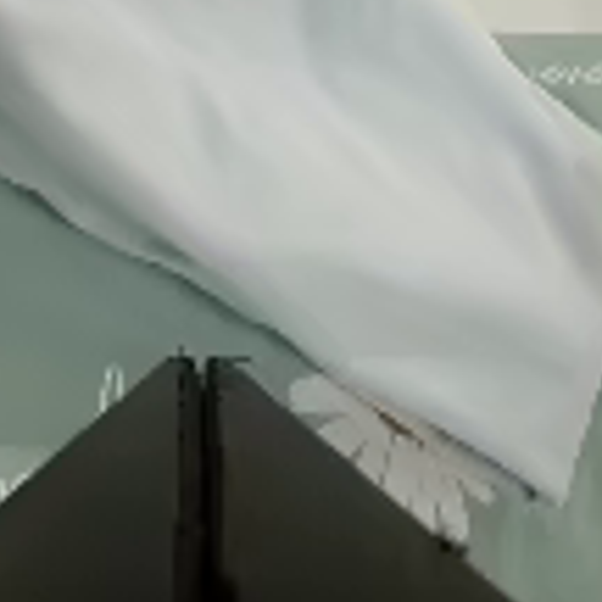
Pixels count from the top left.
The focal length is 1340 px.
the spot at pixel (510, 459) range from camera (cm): 53.0
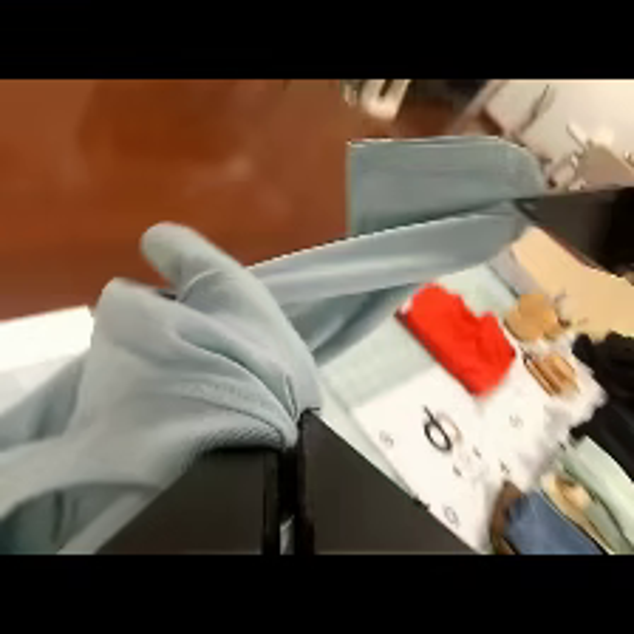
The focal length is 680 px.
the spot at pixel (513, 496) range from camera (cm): 108.7
